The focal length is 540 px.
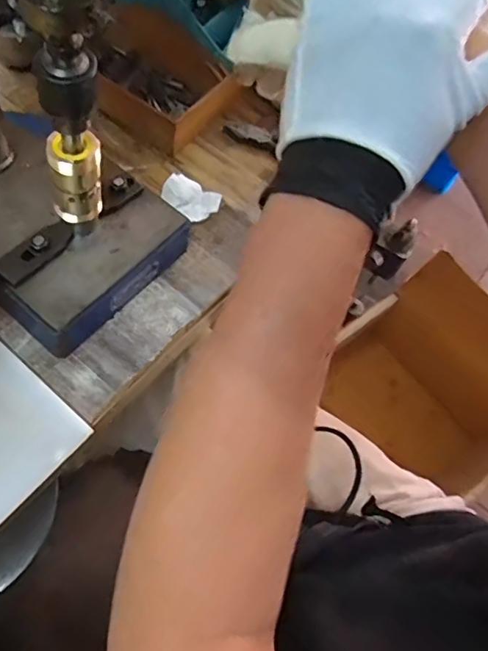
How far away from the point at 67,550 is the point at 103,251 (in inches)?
31.12

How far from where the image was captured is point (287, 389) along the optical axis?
0.27 metres

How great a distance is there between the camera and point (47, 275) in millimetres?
453

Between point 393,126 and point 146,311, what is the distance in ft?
0.97

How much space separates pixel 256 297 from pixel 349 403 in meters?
0.85

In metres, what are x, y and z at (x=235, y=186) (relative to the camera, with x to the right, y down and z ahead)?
(-0.012, -0.154, 0.612)

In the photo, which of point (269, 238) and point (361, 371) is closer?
point (269, 238)

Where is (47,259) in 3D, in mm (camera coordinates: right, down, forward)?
(-175, -58, 461)

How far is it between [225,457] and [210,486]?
15 millimetres

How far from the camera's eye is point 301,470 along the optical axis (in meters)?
0.28

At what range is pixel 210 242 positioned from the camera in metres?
0.56

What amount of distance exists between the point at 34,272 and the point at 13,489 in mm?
183

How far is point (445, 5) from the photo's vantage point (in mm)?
296

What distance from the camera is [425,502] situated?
580 millimetres

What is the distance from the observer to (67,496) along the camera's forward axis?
1062mm

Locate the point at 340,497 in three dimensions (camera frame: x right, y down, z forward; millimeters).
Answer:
(95, 175, 572)

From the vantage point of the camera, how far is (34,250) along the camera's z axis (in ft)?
1.49

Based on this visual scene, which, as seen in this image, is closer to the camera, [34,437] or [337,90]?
[337,90]

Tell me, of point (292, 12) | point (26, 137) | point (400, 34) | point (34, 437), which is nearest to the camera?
point (400, 34)

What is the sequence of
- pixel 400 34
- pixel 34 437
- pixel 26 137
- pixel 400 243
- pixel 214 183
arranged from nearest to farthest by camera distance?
pixel 400 34 < pixel 34 437 < pixel 26 137 < pixel 214 183 < pixel 400 243

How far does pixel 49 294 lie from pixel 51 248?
47 mm

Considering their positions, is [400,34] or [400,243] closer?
[400,34]

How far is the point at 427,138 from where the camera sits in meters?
0.29
